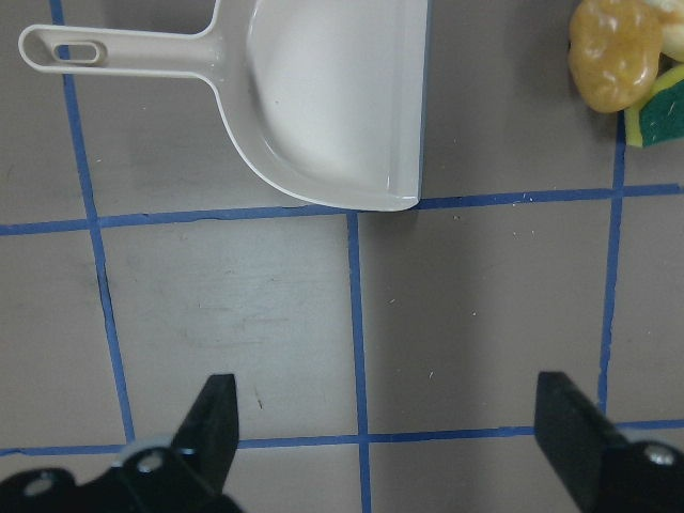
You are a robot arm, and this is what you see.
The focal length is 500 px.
A hand reaching in from which edge of the photo is more likely to knock the sponge at 654,120, right or left? Right.
Counting the dustpan at 314,80 and the sponge at 654,120, how many lie further right in the image than the sponge at 654,120: none or one? None.
